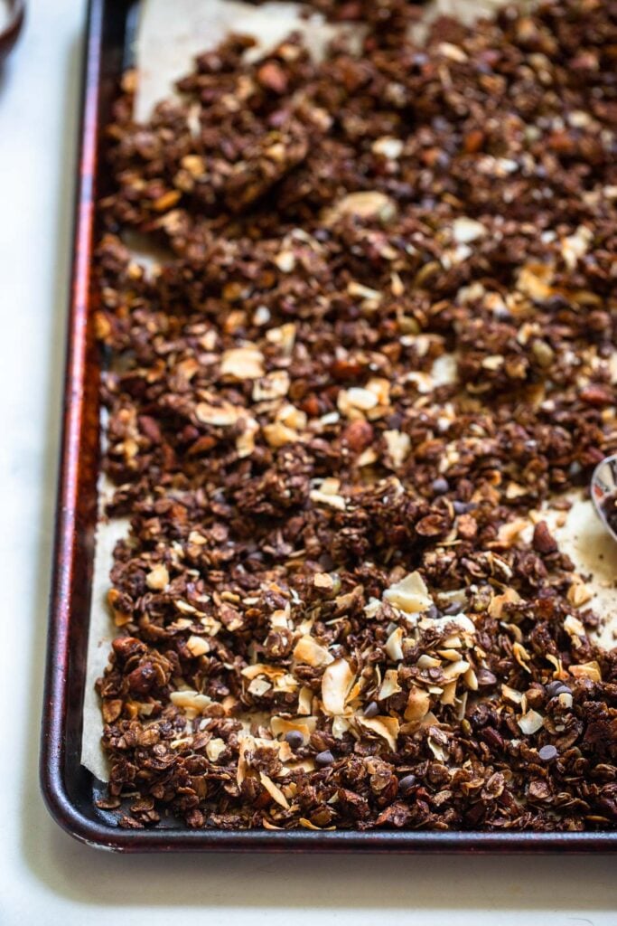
Along the camera's viewing axis, the toasted coconut flake @ <361, 206> is 68 cm out.
Along the camera's viewing axis, the spot at pixel <424, 719> is 56 cm out.
Along the camera's viewing axis, the spot at pixel <267, 512> is 60 cm out.
Along the camera's viewing axis, the spot at pixel <191, 490> is 61 cm out.
Along the camera's viewing axis, the spot at pixel <192, 49> is 72 cm out.
Measured in 3D, the distance from the toasted coconut flake @ <361, 206> to the spot at pixel <267, 512> is 15 cm.
Going straight from the spot at pixel <192, 49> to the spot at pixel <191, 490> covers 22 cm.
